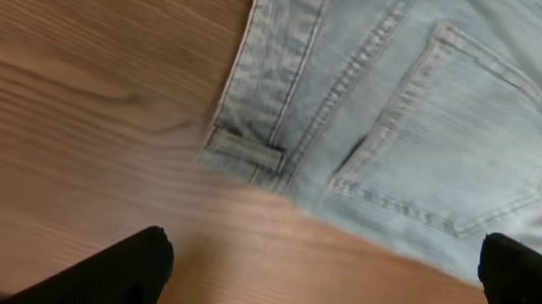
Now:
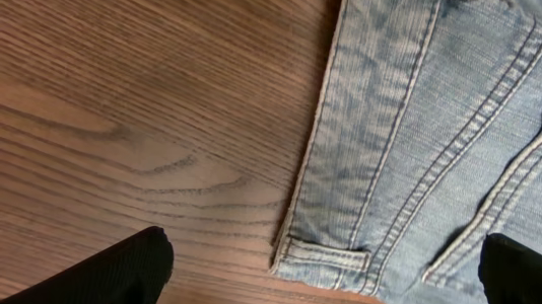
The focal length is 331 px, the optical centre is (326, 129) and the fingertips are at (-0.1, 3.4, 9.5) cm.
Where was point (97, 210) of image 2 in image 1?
[119, 165]
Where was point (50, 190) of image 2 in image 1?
[79, 147]
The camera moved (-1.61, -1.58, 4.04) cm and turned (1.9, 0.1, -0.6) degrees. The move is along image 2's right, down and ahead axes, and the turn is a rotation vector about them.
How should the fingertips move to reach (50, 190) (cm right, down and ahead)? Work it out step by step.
In image 1: (79, 147)
Lens distortion: small
Corrected for the turn = (79, 147) rotated by (-1.9, -0.1, 0.6) degrees = (77, 155)
Parallax in y = 155 - 190 = -35 px
Pixels from centre = 155 - 129 = 26 px
Depth = (focal length × move down - pixels from centre × move ahead) / parallax = (331 × (-1.58) - 26 × 4.04) / (-35) = (-522.98 - 105.04) / (-35) = -628.02 / (-35) = 17.9 cm
Right of the camera ≈ -15.2 cm
Down from the camera ≈ 3.3 cm
From the fingertips = (right, down, depth) - fingertips = (-15.2, 3.3, 17.9) - (-0.1, 3.4, 9.5) = (-15.1, -0.1, 8.4) cm
Between the fingers? no
